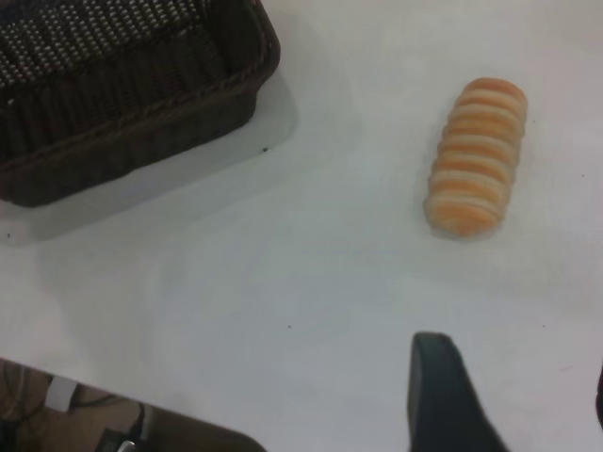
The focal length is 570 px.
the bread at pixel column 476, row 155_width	2.5 inches
